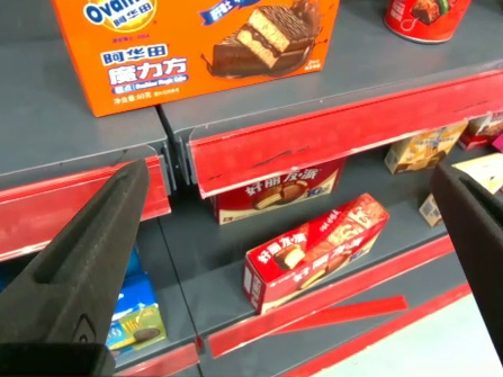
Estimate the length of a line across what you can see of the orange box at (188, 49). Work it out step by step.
Real span ~ 17.5 cm
Edges: (69, 49), (328, 49)
Apparent span = 328 - 69 = 259 px
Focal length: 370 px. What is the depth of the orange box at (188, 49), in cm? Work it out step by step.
Distance from the camera = focal length * real span / apparent span = 370 * 17.5 / 259 = 25.0 cm
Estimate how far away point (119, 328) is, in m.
0.46
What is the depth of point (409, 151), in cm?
76.7
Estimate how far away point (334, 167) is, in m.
0.70
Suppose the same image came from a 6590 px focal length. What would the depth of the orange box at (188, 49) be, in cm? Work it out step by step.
Distance from the camera = focal length * real span / apparent span = 6590 * 17.5 / 259 = 445.3 cm
